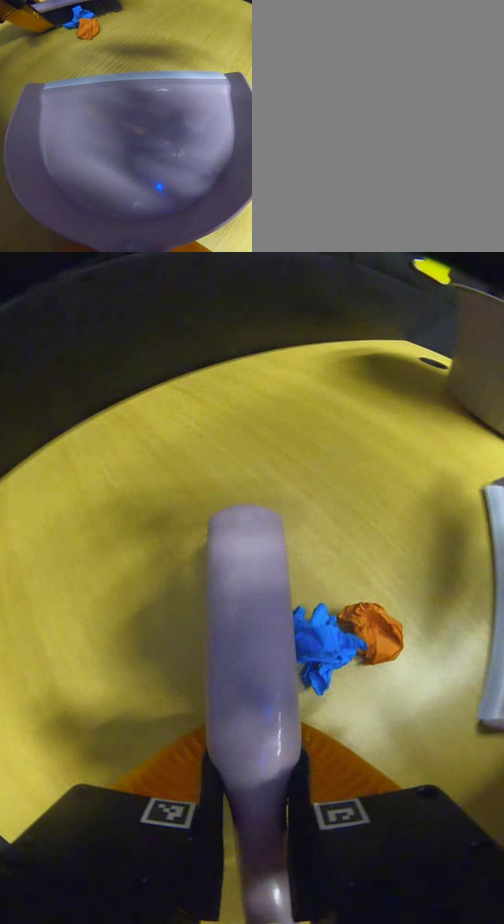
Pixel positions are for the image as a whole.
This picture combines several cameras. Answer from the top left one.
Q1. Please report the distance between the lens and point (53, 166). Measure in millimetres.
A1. around 148 mm

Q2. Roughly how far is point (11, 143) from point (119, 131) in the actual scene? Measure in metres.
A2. around 0.090 m

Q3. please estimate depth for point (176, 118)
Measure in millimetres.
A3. around 150 mm

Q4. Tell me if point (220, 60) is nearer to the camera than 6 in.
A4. no

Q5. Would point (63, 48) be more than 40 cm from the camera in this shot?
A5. no

